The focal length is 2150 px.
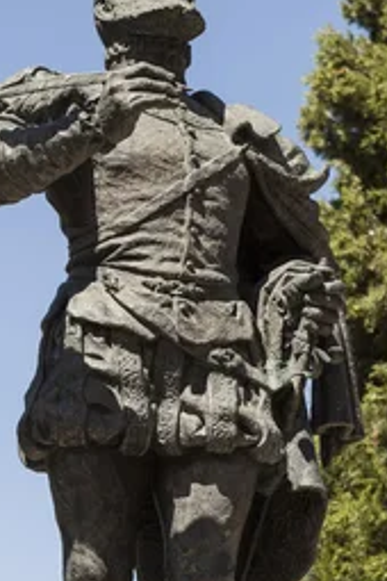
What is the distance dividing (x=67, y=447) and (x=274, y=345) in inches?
30.5

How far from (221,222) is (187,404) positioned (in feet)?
2.14

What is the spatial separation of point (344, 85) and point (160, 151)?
8562 millimetres

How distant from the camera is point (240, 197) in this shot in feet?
22.8

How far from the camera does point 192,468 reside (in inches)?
257

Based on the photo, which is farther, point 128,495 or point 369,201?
point 369,201

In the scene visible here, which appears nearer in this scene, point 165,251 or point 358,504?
point 165,251

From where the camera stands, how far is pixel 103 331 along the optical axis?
6571 millimetres

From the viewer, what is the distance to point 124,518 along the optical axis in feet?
21.5

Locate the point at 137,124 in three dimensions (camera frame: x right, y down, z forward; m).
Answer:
(-0.18, -0.53, 6.89)

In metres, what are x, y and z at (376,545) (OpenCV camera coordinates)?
(1.22, 1.70, 14.32)

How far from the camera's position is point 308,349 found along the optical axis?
6878mm

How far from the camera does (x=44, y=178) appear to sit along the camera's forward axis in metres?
6.47

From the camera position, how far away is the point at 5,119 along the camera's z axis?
682 centimetres

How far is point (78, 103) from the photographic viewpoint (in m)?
6.80

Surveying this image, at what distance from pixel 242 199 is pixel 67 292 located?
66cm

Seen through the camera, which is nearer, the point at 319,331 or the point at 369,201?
the point at 319,331

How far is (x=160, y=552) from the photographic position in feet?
22.4

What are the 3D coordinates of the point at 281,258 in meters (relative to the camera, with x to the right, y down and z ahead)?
(0.29, -0.11, 7.24)

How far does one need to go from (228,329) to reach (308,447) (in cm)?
49

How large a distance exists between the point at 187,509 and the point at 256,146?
1301 mm
